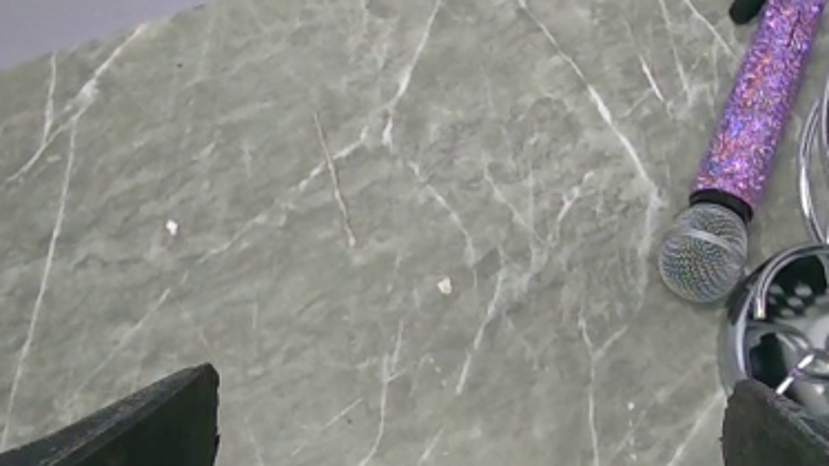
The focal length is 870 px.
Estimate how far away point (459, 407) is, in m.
0.515
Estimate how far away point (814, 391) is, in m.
0.503
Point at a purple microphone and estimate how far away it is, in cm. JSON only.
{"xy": [705, 245], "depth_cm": 49.3}
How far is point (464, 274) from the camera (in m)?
0.545
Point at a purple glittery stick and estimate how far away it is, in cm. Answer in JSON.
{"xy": [750, 134], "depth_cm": 52.9}
